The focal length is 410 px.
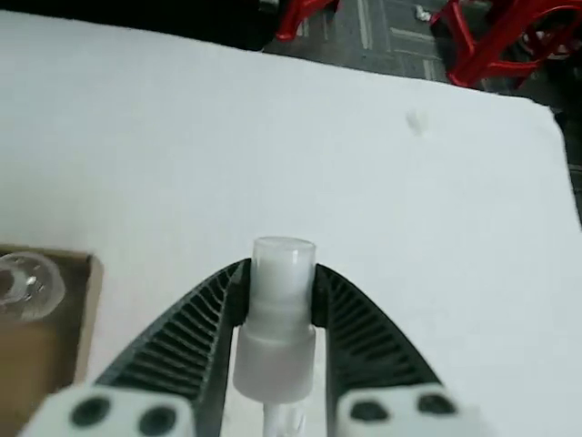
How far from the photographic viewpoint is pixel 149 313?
0.348 metres

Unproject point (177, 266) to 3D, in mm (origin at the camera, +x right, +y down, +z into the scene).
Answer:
(-96, 49, 367)

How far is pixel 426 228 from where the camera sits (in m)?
0.451

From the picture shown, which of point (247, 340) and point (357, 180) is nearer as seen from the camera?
point (247, 340)

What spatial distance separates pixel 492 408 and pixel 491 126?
336 millimetres

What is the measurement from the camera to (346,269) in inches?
16.16

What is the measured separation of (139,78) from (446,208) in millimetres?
357

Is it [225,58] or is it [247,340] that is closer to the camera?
[247,340]

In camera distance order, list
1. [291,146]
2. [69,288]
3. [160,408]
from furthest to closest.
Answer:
[291,146]
[69,288]
[160,408]

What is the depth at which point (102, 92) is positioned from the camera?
404 mm

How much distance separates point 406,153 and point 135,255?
0.318m

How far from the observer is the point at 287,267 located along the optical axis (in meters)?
0.129

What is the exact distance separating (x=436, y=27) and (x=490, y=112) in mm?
1291

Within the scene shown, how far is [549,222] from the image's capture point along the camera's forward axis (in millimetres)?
498

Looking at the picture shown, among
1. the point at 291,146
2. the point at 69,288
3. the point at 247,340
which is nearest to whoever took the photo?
the point at 247,340

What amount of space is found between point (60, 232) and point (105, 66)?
0.178m

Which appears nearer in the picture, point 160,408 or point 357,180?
point 160,408

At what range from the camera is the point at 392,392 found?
8.0 centimetres

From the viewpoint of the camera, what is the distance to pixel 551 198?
0.513 meters

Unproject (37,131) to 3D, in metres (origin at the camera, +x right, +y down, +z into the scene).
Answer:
(-0.221, -0.071, 0.369)

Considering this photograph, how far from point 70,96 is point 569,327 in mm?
570

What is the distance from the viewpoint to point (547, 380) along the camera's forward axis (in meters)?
0.421

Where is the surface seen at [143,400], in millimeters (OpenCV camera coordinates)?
(-27, 35, 78)
